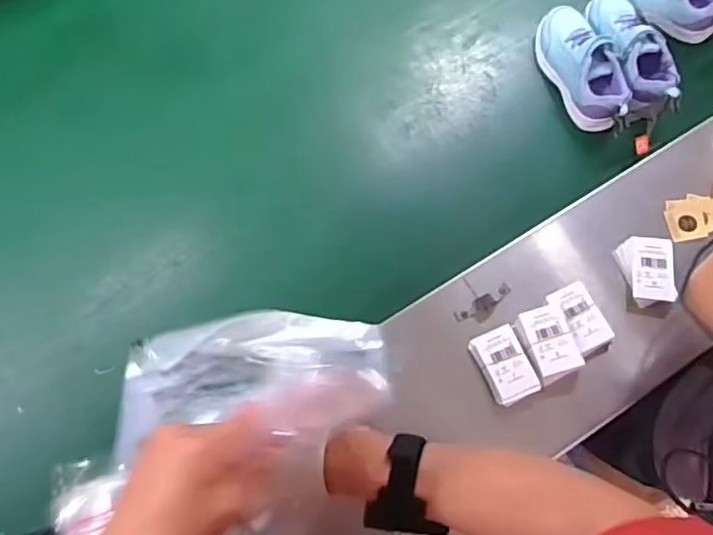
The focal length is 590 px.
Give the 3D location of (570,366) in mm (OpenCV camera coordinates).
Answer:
(253, 116, 715)

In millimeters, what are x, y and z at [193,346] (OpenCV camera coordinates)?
(-166, 80, 600)

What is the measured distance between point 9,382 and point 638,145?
2.889ft

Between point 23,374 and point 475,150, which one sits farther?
point 475,150

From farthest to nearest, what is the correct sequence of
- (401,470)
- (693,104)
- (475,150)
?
(693,104) > (475,150) > (401,470)

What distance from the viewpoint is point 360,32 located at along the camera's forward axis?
91.7 cm

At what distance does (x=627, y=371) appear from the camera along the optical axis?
2.528ft

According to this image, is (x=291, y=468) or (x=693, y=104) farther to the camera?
(x=693, y=104)

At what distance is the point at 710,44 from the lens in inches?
35.01

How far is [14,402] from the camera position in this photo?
731 mm

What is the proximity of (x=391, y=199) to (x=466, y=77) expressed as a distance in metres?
0.220

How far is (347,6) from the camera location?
36.94 inches

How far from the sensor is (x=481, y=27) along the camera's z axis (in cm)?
89.6

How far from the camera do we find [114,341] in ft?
2.531

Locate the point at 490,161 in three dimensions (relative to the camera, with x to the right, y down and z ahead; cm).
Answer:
(18.7, -15.0, 83.5)

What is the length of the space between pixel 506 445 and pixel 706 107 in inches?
23.98

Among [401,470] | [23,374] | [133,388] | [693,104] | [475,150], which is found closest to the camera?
[401,470]

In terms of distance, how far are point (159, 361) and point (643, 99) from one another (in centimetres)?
71.1

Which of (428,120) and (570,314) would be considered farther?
(428,120)

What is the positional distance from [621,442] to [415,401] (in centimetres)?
30.6

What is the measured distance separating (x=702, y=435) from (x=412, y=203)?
17.85 inches

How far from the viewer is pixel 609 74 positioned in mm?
818

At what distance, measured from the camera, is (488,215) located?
2.632ft
